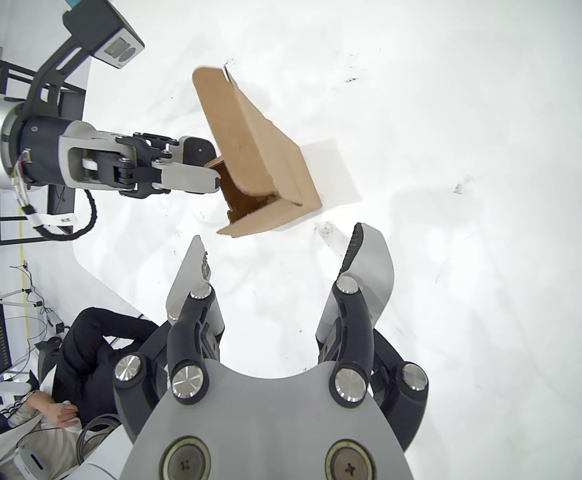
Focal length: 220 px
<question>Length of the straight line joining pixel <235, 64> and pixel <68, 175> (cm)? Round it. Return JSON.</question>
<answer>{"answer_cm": 25}</answer>
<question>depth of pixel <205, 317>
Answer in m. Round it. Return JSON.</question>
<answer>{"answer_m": 0.08}</answer>
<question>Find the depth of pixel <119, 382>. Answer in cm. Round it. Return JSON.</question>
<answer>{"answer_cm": 7}</answer>
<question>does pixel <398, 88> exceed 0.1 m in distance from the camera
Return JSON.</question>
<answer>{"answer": true}</answer>
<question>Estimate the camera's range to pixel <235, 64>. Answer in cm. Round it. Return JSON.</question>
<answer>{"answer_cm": 29}</answer>
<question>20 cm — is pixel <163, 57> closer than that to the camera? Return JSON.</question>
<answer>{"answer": false}</answer>
